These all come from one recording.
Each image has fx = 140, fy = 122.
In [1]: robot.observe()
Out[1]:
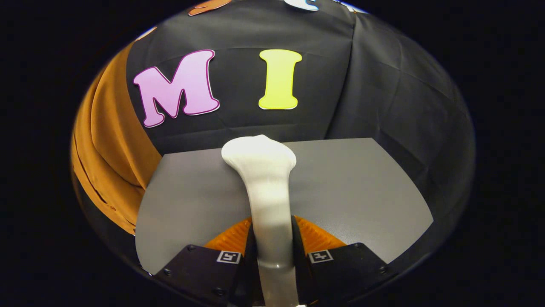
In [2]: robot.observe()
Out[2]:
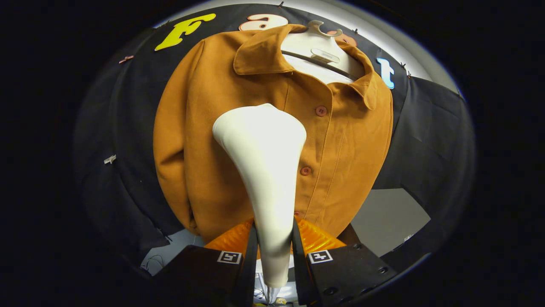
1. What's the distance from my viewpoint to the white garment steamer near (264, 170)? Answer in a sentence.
The white garment steamer near (264, 170) has a depth from the camera of 11.0 cm.
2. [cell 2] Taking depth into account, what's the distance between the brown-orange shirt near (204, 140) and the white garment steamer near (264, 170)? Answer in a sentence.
The distance from the brown-orange shirt near (204, 140) to the white garment steamer near (264, 170) is 10.0 cm.
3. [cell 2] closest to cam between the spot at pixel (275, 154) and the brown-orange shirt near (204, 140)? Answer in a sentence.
Of the spot at pixel (275, 154) and the brown-orange shirt near (204, 140), the lower depth value goes to the spot at pixel (275, 154).
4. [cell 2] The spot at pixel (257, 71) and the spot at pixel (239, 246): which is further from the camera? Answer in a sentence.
As for the spot at pixel (257, 71) and the spot at pixel (239, 246), the farther away is the spot at pixel (257, 71).
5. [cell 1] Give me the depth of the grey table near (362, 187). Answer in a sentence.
From the lens, the grey table near (362, 187) is about 18.0 cm away.
